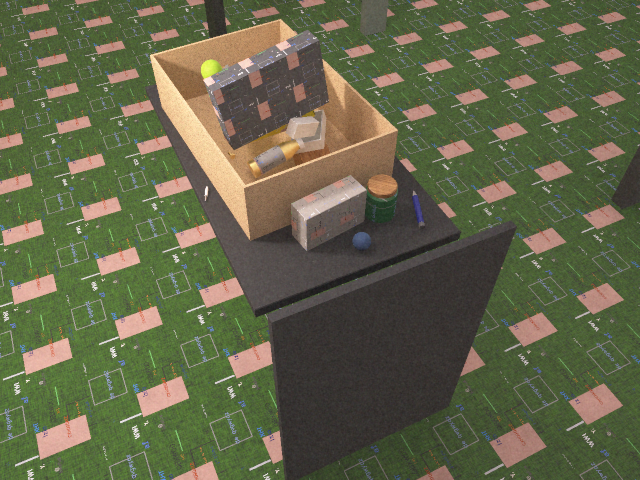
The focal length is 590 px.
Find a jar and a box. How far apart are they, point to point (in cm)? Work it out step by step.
Jar: at (381, 198), depth ≈ 135.8 cm
Box: at (268, 89), depth ≈ 135.1 cm
Offset across the image ≈ 36.1 cm
Depth offset = 135.8 - 135.1 = 0.7 cm
Distance = √(offset across the image² + depth offset²) = √(36.1² + 0.7²) = 36.1 cm
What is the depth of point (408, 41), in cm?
327.3
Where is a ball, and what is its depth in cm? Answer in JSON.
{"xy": [361, 241], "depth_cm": 133.2}
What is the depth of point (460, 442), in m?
1.76
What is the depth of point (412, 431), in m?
1.78
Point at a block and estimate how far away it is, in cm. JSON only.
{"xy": [302, 127], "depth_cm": 142.0}
